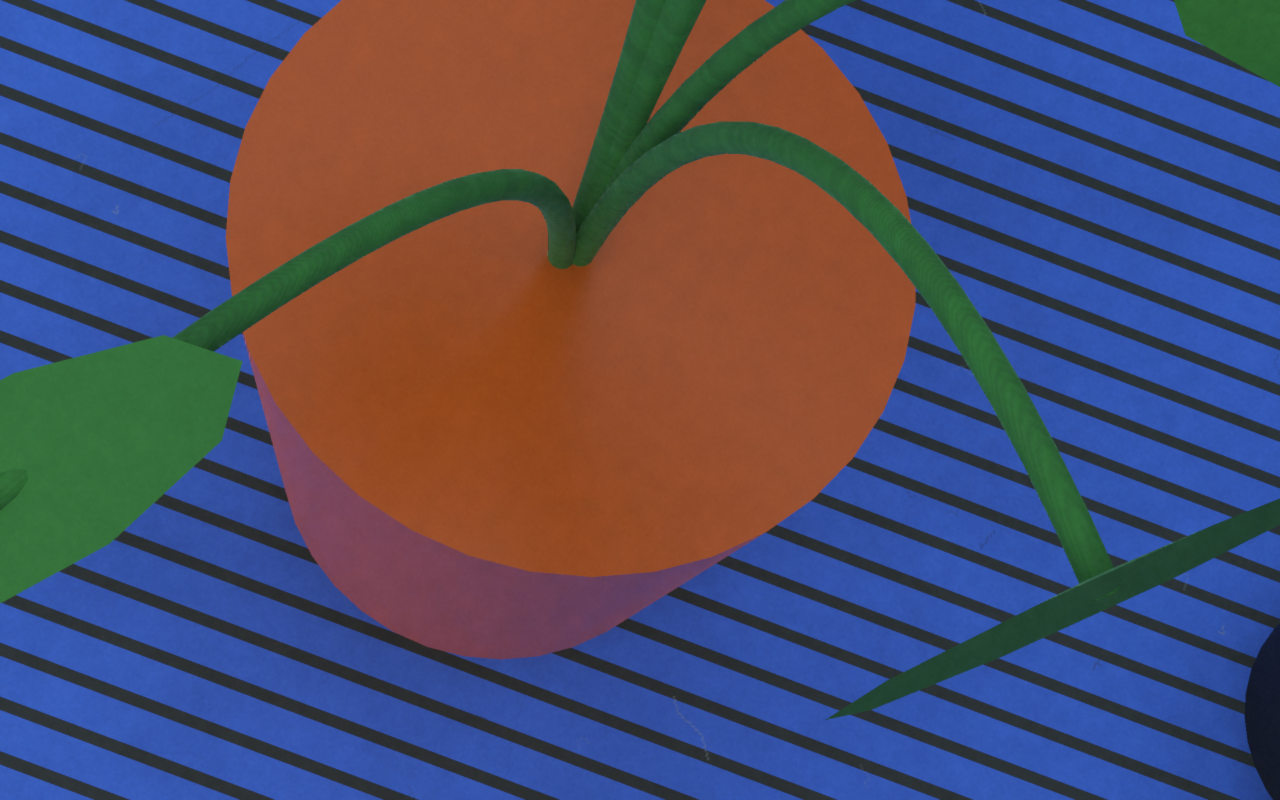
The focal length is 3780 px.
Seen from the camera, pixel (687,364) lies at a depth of 530 millimeters.
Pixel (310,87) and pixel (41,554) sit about 139 millimeters from each other.
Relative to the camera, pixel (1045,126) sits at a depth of 654 millimeters.
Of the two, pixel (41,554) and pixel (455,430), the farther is pixel (455,430).
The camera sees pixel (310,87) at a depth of 535 millimeters.
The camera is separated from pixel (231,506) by 605 millimeters.
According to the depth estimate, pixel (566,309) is 530 millimeters from the camera.
